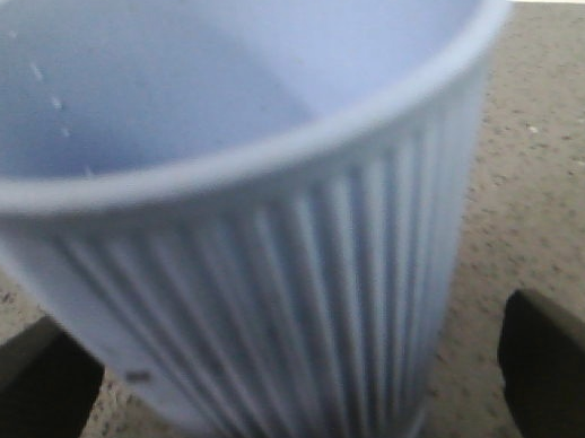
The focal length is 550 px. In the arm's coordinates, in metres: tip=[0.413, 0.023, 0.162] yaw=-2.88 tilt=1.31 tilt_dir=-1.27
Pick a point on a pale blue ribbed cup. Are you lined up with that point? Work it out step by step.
Pale blue ribbed cup: pixel (212, 122)
Going straight down, the gripper lands at: (342, 431)
Gap right in the picture ~ -0.015 m
Gap up in the picture ~ 0.032 m
Picture right, in the arm's axes = (cos(yaw), sin(yaw)) = (cos(-2.88), sin(-2.88)) = (-0.966, -0.259)
Picture up, in the arm's axes = (-sin(yaw), cos(yaw)) = (0.259, -0.966)
Move = gap right * picture right + gap up * picture up = -0.015 * (-0.966, -0.259) + 0.032 * (0.259, -0.966) = (0.023, -0.027) m
Target = tip + move = (0.413, 0.023) + (0.023, -0.027) = (0.436, -0.004) m
Length of the move = sqrt(0.023**2 + (-0.027)**2) = 0.035 m
Lined up (within 0.02 m)? 0.035 >= 0.02, so no
